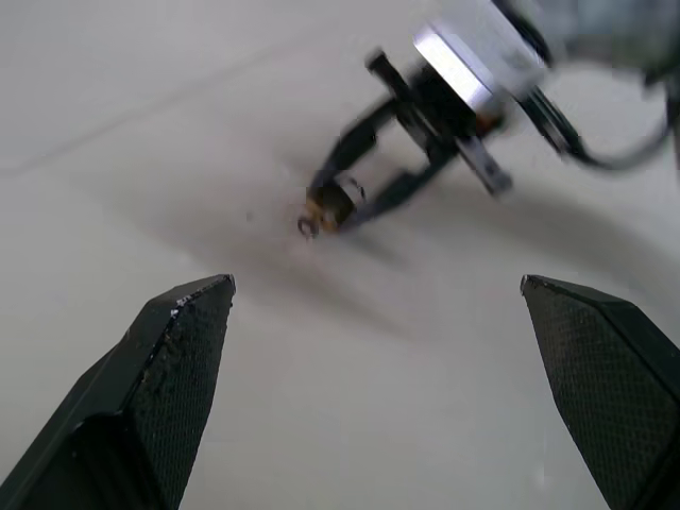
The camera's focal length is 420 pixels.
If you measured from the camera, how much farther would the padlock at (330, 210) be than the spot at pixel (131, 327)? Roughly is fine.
16 centimetres
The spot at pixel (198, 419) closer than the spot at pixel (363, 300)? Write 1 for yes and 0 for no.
1
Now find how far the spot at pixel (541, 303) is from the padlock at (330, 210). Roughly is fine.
15 centimetres
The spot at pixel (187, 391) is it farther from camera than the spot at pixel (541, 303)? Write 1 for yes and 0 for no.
0
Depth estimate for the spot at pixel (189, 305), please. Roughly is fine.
8 centimetres
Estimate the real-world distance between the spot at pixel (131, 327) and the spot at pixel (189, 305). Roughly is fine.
1 centimetre
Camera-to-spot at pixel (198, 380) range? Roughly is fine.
8 centimetres
